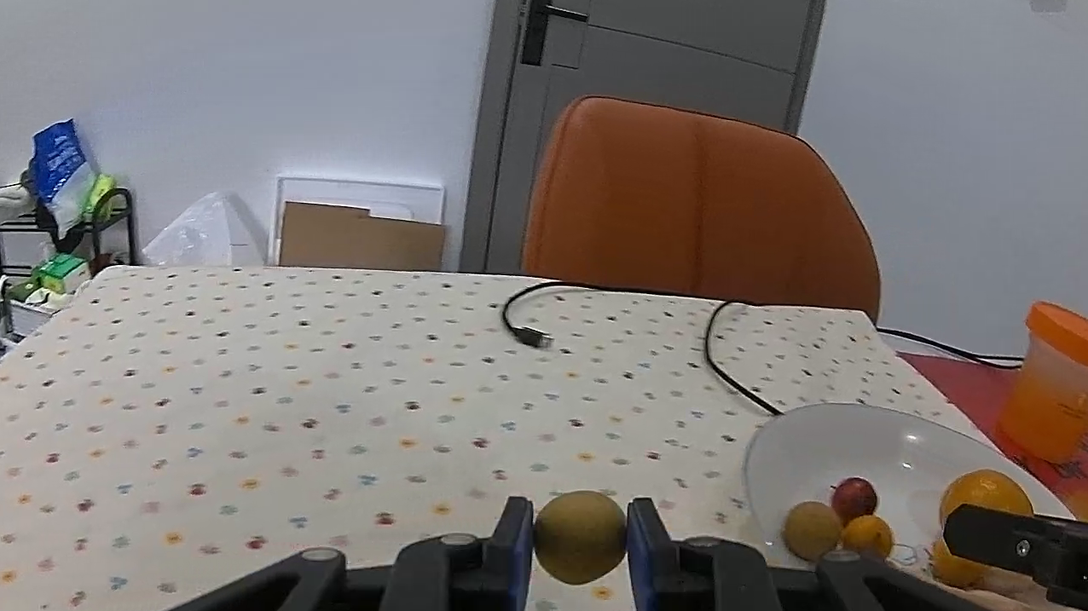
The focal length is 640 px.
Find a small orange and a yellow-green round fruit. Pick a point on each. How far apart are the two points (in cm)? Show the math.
Small orange: at (867, 535), depth ≈ 25.6 cm
Yellow-green round fruit: at (581, 537), depth ≈ 14.0 cm
Gap across the image ≈ 13.1 cm
Depth gap = 25.6 - 14.0 = 11.6 cm
Total distance = √(gap across the image² + depth gap²) = √(13.1² + 11.6²) = 17.5 cm
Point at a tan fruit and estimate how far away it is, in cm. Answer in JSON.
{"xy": [813, 530], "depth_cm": 25.6}
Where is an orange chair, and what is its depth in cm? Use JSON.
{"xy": [697, 203], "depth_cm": 72.0}
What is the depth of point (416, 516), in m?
0.26
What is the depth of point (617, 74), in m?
1.54
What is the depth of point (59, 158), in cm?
119.1
